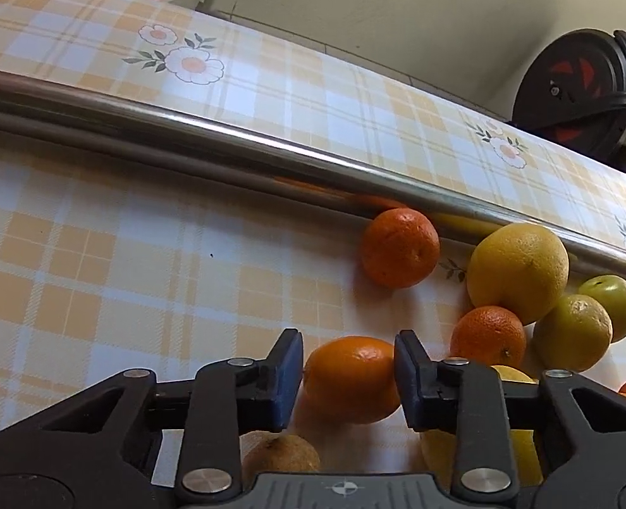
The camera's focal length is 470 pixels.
Between the spot at 507,83 and the spot at 548,397, which is nearer the lens?
spot at 548,397
Work out how far the spot at 93,322 is from the camera's viewpoint. Use cm. Roughly is fine. Leave out the unit.
17
Compared with the spot at 141,186, is the spot at 307,420 closer to the camera? (yes/no)
yes
distance from camera to the spot at 79,107, in cm? Roughly is fine. Leave out the unit.
19
Give the depth of the spot at 531,376 relative to the camera. Use cm. Roughly is fine. Leave out the unit.
24
How distant is the spot at 141,186 from the spot at 307,420, in cm? Roughly is fine. Leave out the unit.
13
how far the spot at 79,107 from the spot at 548,397
Use cm. Roughly is fine. Leave out the unit.
21
